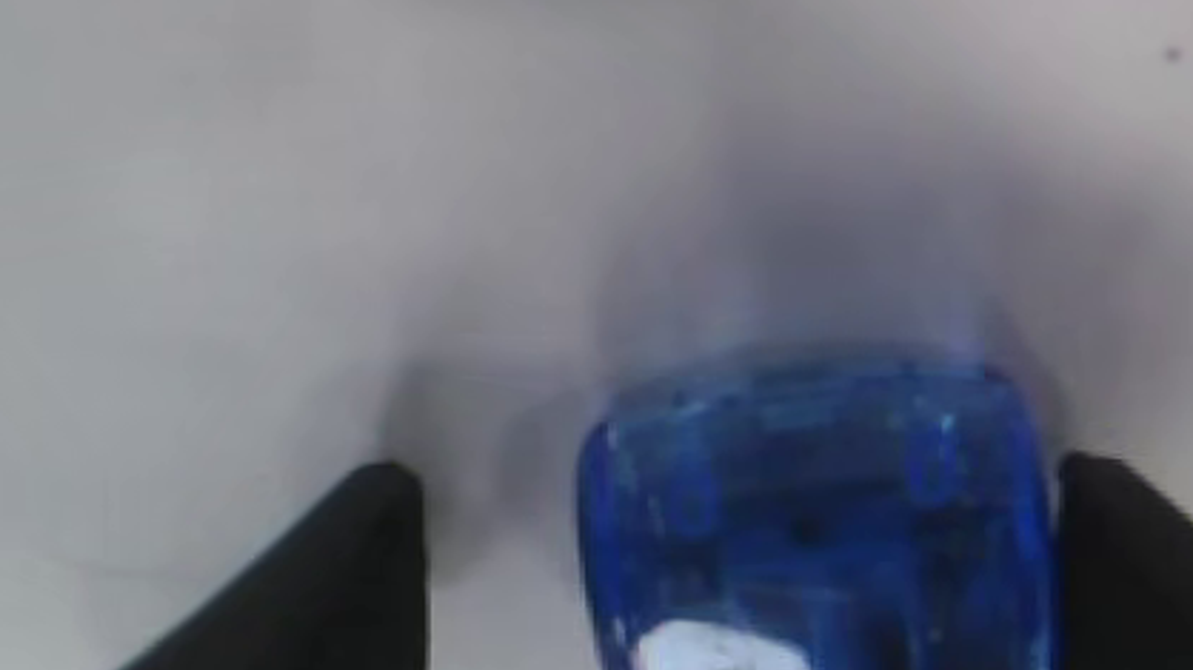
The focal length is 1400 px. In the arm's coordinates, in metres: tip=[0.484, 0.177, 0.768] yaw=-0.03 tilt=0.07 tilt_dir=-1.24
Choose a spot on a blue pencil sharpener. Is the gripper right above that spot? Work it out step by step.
Blue pencil sharpener: at (817, 594)
Going straight down, the gripper lands at: (739, 563)
Offset right in the image: about 0.006 m
Offset up in the image: about 0.007 m (measured parallel to the ground, though from here the point appears below the landing spot)
Image right, in the arm's axes = (cos(yaw), sin(yaw)) = (cos(-0.03), sin(-0.03)) = (1.000, -0.030)
Image up, in the arm's axes = (-sin(yaw), cos(yaw)) = (0.030, 1.000)
Move = offset right * image right + offset up * image up = 0.006 * (1.000, -0.030) + 0.007 * (0.030, 1.000) = (0.006, 0.007) m
Goal = tip + move = (0.484, 0.177) + (0.006, 0.007) = (0.490, 0.184) m
Distance to move = sqrt(0.006^2 + 0.007^2) = 0.009 m
Lined up (within 0.02 m)? 0.009 < 0.02, so yes
